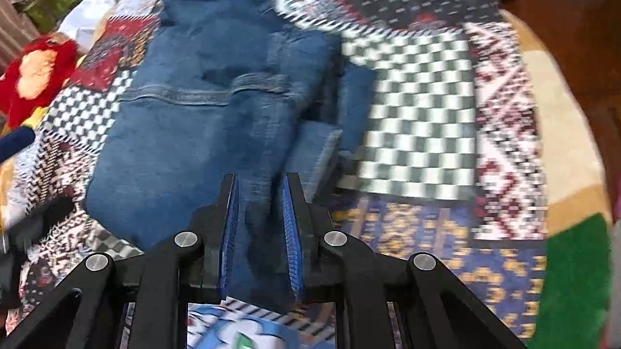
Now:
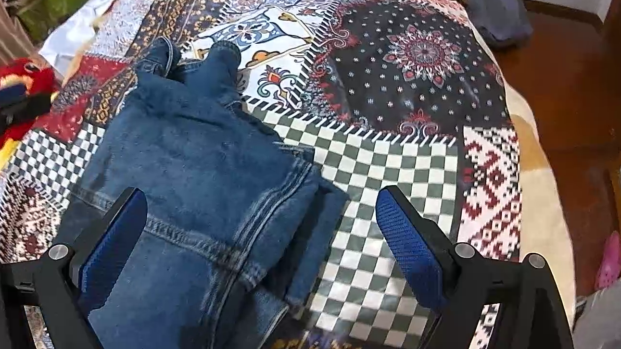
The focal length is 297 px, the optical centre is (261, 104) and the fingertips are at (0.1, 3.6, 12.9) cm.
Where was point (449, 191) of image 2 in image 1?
[464, 64]
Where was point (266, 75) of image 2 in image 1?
out of view
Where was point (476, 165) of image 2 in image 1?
[481, 45]
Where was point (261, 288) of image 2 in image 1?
[309, 121]
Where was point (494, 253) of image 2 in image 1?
[513, 110]
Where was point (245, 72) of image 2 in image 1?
out of view
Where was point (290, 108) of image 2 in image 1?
[316, 18]
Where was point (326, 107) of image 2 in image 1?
[347, 15]
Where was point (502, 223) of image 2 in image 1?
[515, 87]
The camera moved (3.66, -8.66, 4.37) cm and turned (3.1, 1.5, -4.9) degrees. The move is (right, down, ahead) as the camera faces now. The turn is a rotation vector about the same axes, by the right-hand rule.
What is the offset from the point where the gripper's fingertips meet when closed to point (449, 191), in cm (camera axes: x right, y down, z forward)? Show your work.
Match in image 1: (464, 64)
Lens distortion: too large to triangulate
Estimated depth ≈ 21.6 cm
Right of the camera ≈ 16.7 cm
Down from the camera ≈ 7.8 cm
From the fingertips = (right, down, depth) - fingertips = (16.7, 7.8, 21.6) - (0.1, 3.6, 12.9) = (16.6, 4.2, 8.7) cm
Between the fingers? no
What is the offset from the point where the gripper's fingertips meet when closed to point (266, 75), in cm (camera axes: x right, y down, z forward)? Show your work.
Match in image 1: out of view, so can't triangulate
Estimated depth ≈ 34.2 cm
Right of the camera = (x - centre x) · depth / focal length = (266 - 261) · 34.2 / 297 = 0.6 cm
Down from the camera = (y - centre y) · depth / focal length = (75 - 104) · 34.2 / 297 = -3.3 cm
From the fingertips = (right, down, depth) - fingertips = (0.6, -3.3, 34.2) - (0.1, 3.6, 12.9) = (0.5, -6.9, 21.3) cm
Between the fingers? no
